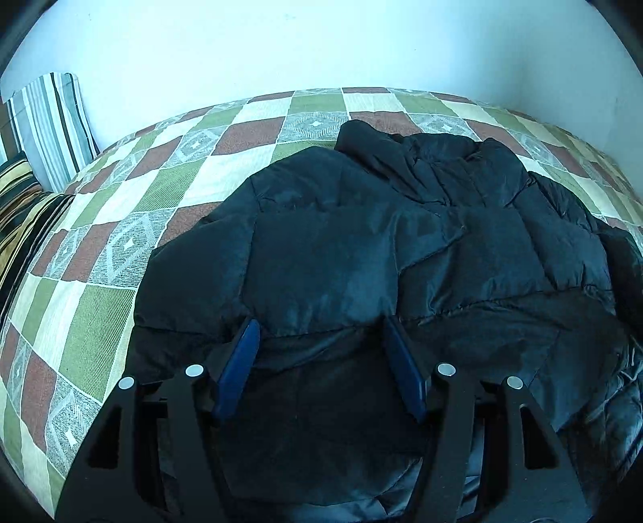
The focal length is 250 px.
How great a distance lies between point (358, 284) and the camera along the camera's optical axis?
11.5 cm

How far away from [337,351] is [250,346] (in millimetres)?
39

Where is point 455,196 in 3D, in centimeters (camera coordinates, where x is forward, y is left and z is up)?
(17.7, -10.9, 5.1)

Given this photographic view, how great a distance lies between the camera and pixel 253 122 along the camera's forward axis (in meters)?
0.35

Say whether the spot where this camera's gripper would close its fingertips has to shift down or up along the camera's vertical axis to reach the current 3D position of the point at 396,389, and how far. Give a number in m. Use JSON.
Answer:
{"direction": "down", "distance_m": 0.020}

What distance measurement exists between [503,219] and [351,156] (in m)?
0.14

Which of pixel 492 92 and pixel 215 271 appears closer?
pixel 215 271

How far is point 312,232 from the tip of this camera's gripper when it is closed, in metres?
0.05

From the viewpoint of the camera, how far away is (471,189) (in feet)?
0.59

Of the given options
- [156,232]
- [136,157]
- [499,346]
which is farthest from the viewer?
[136,157]

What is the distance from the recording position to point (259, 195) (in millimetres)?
177

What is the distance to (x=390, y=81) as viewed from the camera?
17.38 inches

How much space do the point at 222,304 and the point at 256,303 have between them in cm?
1.9

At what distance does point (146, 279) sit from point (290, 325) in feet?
0.32

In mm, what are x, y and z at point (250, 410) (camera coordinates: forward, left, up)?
(93, 32, -67)

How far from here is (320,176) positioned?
0.18 m

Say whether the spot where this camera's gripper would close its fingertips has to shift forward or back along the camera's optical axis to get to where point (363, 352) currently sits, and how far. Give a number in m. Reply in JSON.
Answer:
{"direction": "back", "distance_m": 0.025}

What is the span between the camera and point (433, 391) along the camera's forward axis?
2.62 inches

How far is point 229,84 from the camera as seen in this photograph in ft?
1.53

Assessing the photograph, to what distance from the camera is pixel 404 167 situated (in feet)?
0.61

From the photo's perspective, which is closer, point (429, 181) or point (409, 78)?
point (429, 181)

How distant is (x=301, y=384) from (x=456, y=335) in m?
0.07

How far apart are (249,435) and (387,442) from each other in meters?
0.06

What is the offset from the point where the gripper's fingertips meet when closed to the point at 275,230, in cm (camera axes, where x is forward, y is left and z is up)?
(0.9, 2.6, 5.2)

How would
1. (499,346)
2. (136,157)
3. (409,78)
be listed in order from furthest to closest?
(409,78)
(136,157)
(499,346)

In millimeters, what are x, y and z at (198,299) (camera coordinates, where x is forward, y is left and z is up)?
(117, 64, -20)

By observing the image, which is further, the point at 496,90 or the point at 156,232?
the point at 496,90
